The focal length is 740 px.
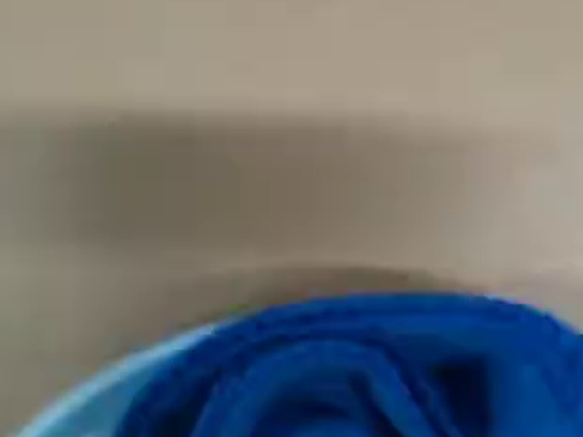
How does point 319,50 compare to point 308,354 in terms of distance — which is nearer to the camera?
point 308,354

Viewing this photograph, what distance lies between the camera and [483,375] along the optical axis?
14.0 cm

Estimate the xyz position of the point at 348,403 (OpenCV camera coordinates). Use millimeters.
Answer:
(11, 35, 139)

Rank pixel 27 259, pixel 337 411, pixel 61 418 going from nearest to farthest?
1. pixel 337 411
2. pixel 61 418
3. pixel 27 259

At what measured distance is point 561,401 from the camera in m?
0.133

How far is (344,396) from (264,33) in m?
0.086

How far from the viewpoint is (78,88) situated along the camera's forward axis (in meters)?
0.181

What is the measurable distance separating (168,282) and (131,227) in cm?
1.5

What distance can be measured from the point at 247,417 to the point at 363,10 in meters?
0.095

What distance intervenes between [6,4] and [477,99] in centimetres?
11.0

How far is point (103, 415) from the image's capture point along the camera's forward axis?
16.4 cm

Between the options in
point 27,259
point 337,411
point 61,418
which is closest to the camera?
point 337,411

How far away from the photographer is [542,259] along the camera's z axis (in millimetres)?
168

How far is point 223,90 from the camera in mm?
177

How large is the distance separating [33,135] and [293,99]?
2.39 inches

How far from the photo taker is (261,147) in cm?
17.6

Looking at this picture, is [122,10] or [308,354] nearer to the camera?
[308,354]

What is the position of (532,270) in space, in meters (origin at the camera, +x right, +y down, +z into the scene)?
(0.057, 0.012, 0.169)

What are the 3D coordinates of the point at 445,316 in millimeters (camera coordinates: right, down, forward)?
(31, 19, 143)

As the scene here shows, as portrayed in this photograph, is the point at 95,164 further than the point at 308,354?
Yes

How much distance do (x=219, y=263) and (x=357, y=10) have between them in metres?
0.067

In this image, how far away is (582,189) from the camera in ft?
0.547

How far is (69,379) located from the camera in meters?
0.183
